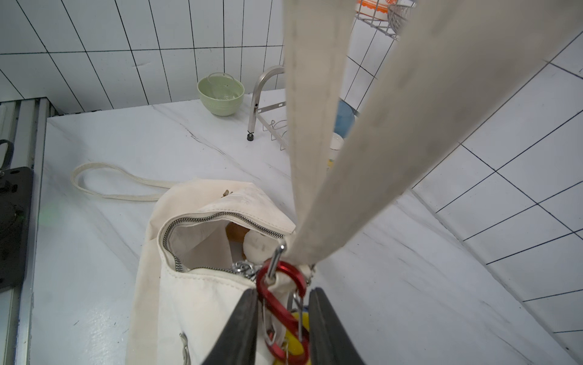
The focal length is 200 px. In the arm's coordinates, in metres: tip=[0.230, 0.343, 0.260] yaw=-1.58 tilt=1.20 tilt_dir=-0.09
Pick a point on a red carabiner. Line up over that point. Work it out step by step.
Red carabiner: pixel (262, 289)
Going straight down, the gripper lands at: (283, 300)
Error right in the image ≈ -0.011 m
Error up in the image ≈ 0.003 m
Image right, in the arm's axes = (cos(yaw), sin(yaw)) = (cos(-1.58), sin(-1.58)) = (-0.009, -1.000)
Image up, in the arm's axes = (-sin(yaw), cos(yaw)) = (1.000, -0.009)
Move = error right × image right + error up × image up = -0.011 × (-0.009, -1.000) + 0.003 × (1.000, -0.009) = (0.003, 0.011) m
New position = tip + move = (0.230, 0.343) + (0.003, 0.011) = (0.233, 0.354) m
Distance to move = √(0.003² + 0.011²) = 0.011 m
Lined up already (within 0.02 m)? 0.011 < 0.02, so yes
